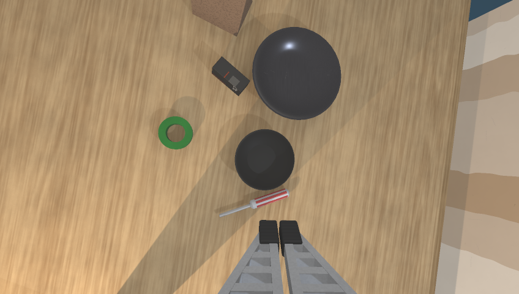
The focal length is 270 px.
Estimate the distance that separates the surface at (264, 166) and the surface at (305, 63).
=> approx. 8 in
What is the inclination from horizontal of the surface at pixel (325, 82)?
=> approx. 39 deg
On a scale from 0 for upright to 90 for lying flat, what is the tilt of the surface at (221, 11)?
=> approx. 0 deg
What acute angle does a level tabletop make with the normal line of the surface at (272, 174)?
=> approx. 52 deg
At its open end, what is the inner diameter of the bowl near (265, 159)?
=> approx. 4 in
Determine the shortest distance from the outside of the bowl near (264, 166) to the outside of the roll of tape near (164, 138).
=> approx. 3 in
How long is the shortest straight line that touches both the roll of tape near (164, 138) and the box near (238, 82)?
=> approx. 4 in
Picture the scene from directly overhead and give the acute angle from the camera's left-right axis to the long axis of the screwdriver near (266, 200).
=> approx. 17 deg
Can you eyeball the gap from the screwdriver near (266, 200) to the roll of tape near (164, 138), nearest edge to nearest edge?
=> approx. 5 in
